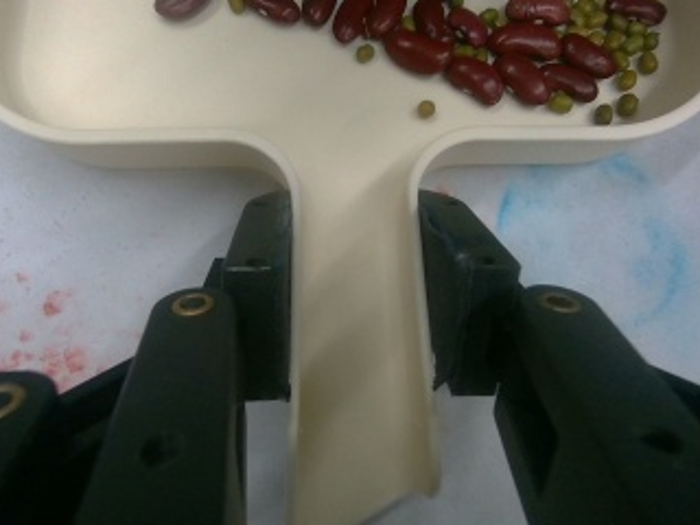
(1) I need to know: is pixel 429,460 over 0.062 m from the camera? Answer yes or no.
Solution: yes
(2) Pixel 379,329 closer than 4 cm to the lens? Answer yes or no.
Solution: no
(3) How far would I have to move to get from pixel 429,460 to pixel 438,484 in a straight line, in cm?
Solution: Best guess: 0.5 cm.
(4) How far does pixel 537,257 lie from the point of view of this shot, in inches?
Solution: That's 4.6 in.
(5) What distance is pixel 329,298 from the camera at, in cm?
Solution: About 9.7 cm.
